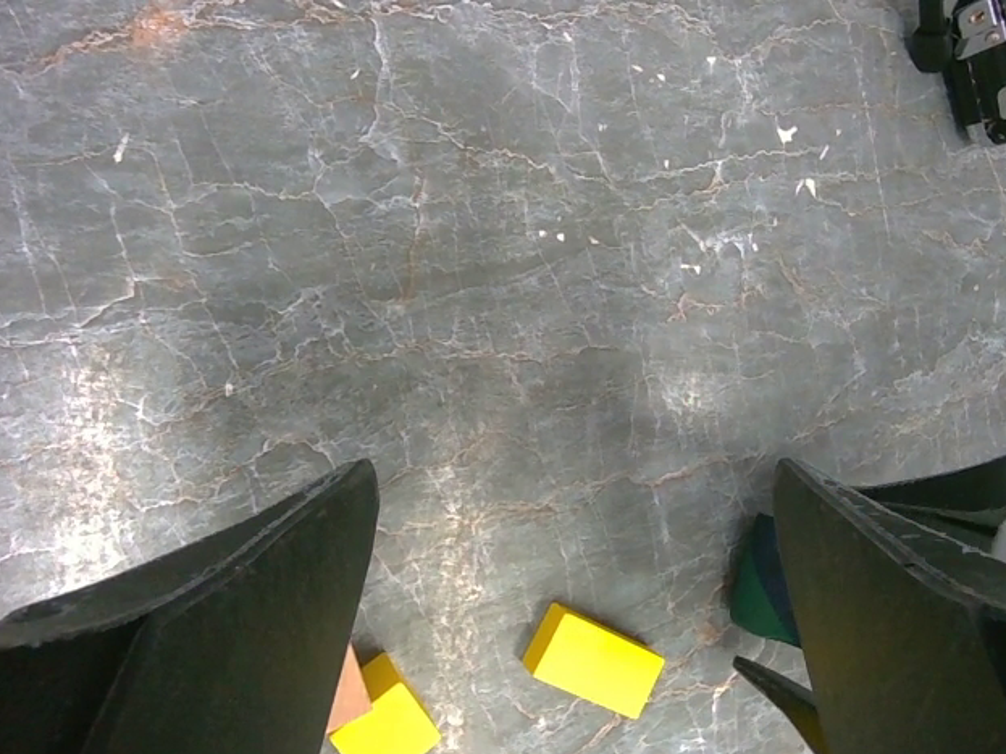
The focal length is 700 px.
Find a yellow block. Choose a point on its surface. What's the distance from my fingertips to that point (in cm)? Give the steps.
Where the fingertips would meet: pixel (573, 477), depth ~ 14.9 cm
Yellow block: pixel (583, 657), depth ~ 25.3 cm
Forward = object depth - fingertip depth = 25.3 - 14.9 = 10.4 cm
Right of the fingertips ~ 0.2 cm
Down from the fingertips ~ 7.9 cm
Total distance = sqrt(forward**2 + right**2 + down**2) = sqrt(10.4**2 + 0.2**2 + 7.9**2) = 13.1 cm
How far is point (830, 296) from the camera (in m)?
0.315
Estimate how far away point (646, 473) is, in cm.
27.6
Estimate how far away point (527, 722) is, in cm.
25.8
